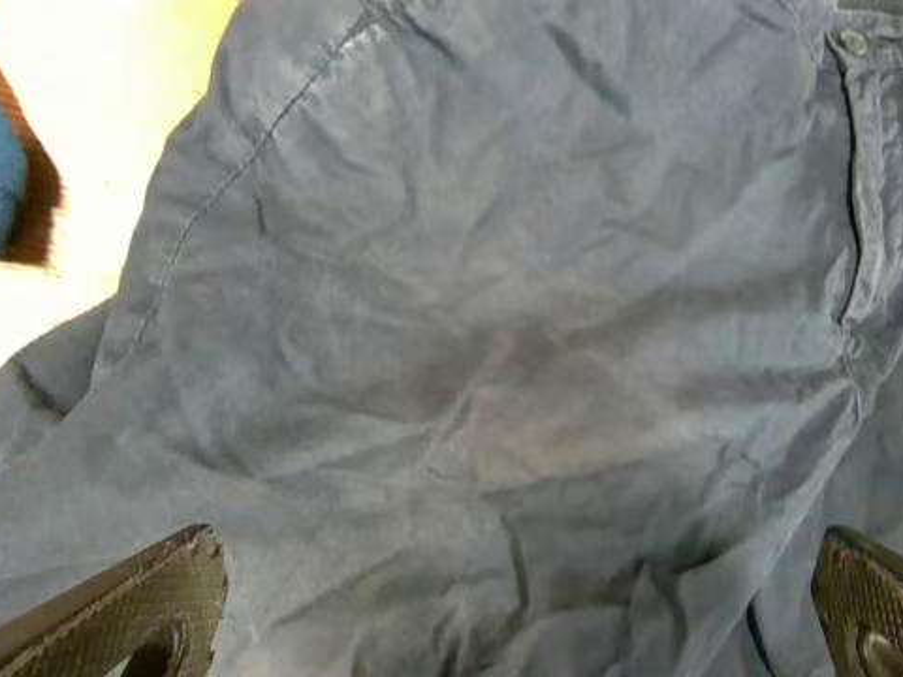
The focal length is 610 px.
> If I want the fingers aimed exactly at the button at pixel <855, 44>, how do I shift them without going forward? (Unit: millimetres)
right by 183 mm, up by 72 mm
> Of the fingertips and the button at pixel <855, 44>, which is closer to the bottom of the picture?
the fingertips
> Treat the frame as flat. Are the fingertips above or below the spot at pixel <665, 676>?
above
